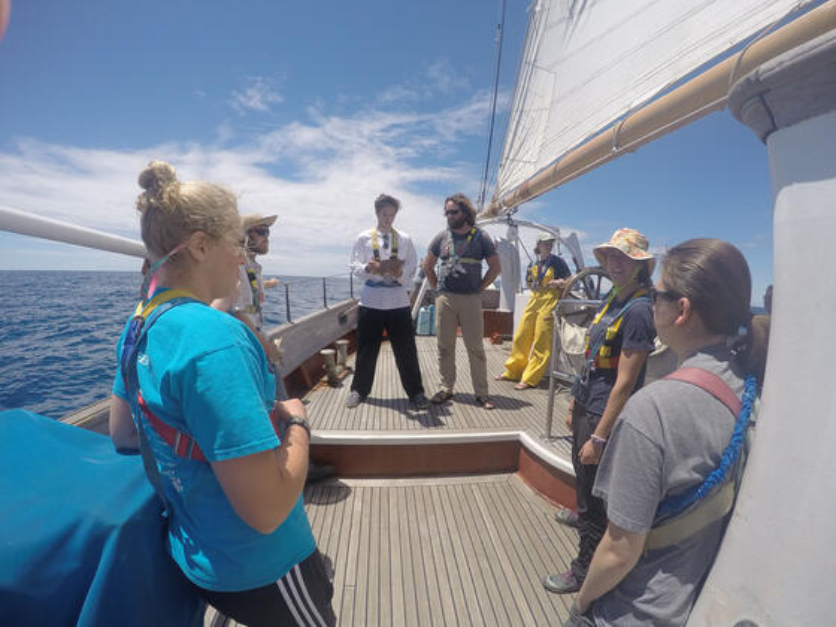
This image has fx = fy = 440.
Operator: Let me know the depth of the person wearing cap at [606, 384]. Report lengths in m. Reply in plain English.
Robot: Close to 2.028 meters.
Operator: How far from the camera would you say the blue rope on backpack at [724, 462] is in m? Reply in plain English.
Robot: I'd say 1.040 meters.
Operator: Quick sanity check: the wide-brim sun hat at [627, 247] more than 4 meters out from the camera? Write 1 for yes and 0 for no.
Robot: 0
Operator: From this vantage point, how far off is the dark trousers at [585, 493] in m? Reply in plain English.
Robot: Its depth is about 2.084 meters.
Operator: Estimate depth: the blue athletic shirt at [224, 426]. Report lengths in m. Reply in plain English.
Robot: 0.909 meters from the camera.
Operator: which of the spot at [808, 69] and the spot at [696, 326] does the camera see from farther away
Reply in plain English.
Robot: Looks like the spot at [696, 326].
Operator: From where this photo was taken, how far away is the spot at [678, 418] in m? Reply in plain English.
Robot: About 1.061 meters from the camera.
